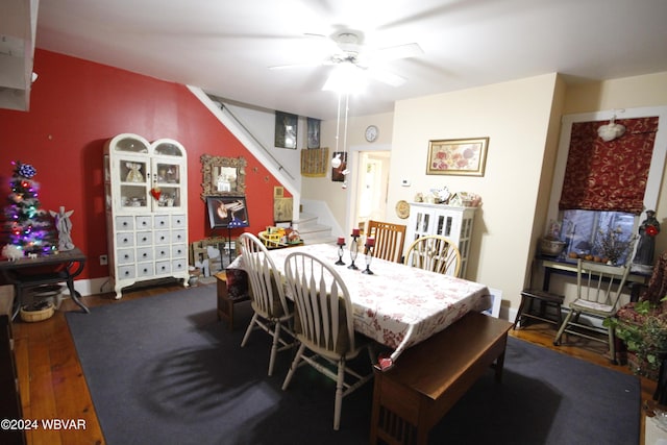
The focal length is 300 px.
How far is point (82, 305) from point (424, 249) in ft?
10.7

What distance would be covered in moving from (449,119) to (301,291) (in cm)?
279

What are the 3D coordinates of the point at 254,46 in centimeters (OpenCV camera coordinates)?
(-66, -147, 250)

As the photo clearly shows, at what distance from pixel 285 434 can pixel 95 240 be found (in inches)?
121

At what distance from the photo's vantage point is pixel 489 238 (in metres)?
3.23

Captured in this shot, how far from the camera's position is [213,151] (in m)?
4.05

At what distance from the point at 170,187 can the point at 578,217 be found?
14.8 ft

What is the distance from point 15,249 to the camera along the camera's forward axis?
254 cm

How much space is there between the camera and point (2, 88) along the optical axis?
5.84ft

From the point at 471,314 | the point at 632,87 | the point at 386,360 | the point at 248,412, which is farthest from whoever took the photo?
the point at 632,87

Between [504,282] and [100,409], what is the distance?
3467mm

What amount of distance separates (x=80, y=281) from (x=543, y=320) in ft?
15.9

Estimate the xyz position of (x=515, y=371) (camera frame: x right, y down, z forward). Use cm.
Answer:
(137, 113, 226)

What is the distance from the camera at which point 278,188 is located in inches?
186

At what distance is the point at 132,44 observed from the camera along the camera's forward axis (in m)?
2.59

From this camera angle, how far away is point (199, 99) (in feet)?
12.5

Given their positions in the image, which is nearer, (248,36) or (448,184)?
(248,36)

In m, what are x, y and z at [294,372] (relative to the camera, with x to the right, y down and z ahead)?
(-0.25, 0.98, 1.95)

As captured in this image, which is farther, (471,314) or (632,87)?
(632,87)

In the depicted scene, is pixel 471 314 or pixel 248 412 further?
pixel 471 314

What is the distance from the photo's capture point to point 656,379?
2.21 meters

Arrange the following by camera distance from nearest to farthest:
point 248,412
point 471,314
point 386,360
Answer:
point 386,360, point 248,412, point 471,314

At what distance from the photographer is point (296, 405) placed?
179 cm
